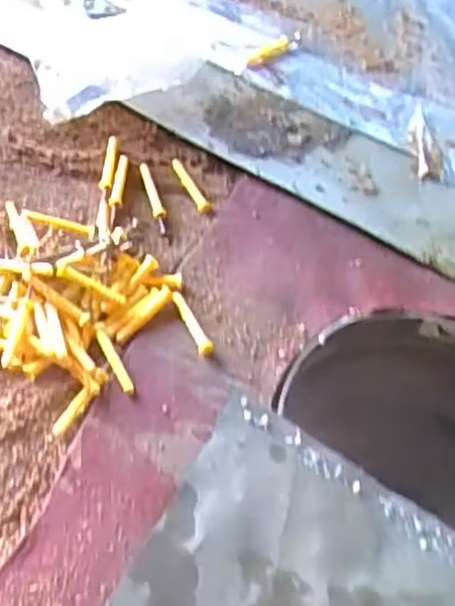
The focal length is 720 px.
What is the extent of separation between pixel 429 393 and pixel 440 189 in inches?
7.14

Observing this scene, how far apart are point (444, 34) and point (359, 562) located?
0.578 metres

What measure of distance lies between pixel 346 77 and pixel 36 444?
1.580 ft

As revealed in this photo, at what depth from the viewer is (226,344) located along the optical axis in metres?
0.545

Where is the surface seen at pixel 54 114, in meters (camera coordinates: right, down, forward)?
(-0.160, -0.176, 0.649)

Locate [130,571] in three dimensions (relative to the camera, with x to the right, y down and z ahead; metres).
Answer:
(-0.059, 0.159, 0.437)

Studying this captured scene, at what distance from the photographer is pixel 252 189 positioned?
2.092ft

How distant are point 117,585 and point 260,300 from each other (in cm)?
24.0

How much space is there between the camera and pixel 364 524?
48.3cm

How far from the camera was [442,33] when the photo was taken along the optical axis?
0.796 m

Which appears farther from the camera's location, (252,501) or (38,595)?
(252,501)

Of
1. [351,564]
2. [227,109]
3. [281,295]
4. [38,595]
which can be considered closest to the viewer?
[38,595]

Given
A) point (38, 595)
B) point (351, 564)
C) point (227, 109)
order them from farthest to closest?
point (227, 109) > point (351, 564) > point (38, 595)

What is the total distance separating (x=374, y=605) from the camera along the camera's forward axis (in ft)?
1.469

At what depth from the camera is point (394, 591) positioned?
1.510 feet

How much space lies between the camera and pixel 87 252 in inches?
21.61

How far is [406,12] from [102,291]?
50.1 cm

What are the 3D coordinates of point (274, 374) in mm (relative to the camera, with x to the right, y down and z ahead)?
(33, 51, 534)

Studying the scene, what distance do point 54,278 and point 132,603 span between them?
22.9 centimetres

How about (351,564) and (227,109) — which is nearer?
(351,564)

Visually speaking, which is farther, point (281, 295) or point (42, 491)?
point (281, 295)

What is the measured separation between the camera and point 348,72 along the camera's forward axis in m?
0.743

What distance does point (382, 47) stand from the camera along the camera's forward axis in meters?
0.765
